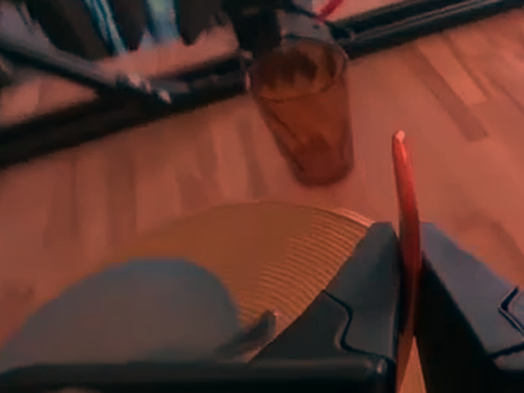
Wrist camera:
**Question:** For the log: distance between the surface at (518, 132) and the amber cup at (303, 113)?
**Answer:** 214 millimetres

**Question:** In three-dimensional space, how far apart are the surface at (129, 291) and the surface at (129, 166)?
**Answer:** 228 millimetres

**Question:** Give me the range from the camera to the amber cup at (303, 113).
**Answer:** 442 millimetres

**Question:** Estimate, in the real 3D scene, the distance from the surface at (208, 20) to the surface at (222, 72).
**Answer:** 455 millimetres

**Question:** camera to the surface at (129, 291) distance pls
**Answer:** 410 millimetres

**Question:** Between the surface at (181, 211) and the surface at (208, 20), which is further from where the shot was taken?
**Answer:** the surface at (181, 211)

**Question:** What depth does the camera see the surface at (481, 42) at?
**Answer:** 595 millimetres

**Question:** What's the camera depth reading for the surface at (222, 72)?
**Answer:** 666 millimetres

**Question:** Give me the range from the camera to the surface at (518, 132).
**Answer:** 481 millimetres

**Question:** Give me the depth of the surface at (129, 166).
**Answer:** 609 millimetres

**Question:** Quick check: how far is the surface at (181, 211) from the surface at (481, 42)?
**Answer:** 391 millimetres

